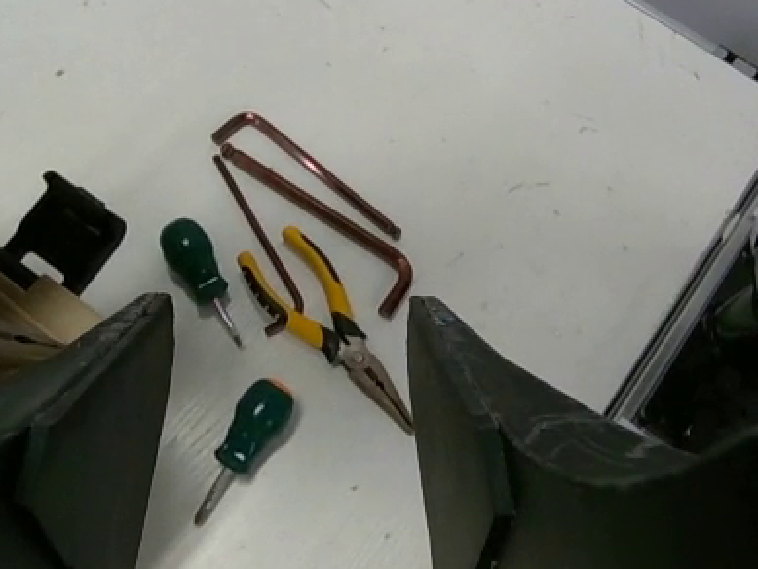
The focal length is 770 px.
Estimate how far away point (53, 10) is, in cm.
63.9
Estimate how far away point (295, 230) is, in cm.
55.0
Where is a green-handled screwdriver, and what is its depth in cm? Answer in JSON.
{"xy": [188, 252], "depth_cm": 52.0}
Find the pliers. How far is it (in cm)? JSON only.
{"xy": [343, 345], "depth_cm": 51.8}
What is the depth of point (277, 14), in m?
0.652
